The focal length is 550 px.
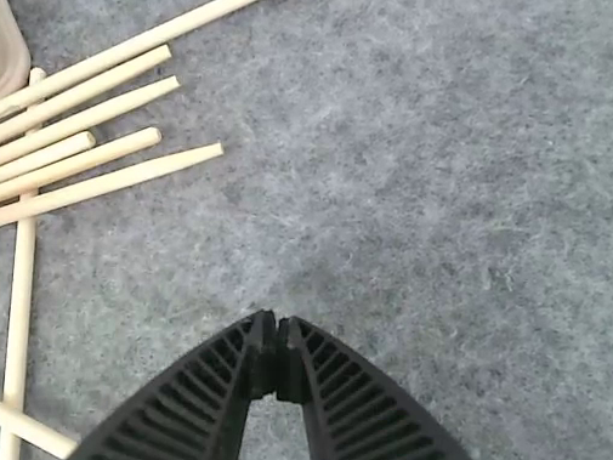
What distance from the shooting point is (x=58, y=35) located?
215 mm

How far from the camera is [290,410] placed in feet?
0.501

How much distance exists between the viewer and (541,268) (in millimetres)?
152

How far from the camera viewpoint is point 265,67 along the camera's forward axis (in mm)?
191

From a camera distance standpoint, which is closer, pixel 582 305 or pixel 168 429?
pixel 168 429

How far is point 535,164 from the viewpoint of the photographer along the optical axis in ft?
0.532

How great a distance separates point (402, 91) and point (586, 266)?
0.077 meters

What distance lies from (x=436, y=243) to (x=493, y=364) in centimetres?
3.7

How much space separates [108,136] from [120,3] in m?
0.058

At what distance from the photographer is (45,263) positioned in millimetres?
183

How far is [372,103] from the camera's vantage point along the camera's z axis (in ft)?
0.586

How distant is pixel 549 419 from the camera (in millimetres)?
140

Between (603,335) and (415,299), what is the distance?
50 millimetres

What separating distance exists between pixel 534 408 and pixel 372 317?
49 mm

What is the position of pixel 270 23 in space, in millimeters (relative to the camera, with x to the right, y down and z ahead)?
(-13, -73, 196)

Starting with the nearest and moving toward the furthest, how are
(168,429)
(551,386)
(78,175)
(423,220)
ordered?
(168,429), (551,386), (423,220), (78,175)

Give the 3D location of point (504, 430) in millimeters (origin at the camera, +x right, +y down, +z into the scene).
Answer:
(52, 52, 141)

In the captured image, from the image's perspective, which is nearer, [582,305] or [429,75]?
[582,305]

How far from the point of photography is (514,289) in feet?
0.498

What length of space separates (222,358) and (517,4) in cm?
14.8

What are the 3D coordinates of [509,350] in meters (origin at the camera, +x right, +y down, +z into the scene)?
(0.055, 0.033, 0.147)

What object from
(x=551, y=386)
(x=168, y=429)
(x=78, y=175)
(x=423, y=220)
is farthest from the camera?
(x=78, y=175)

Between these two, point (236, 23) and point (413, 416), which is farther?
point (236, 23)
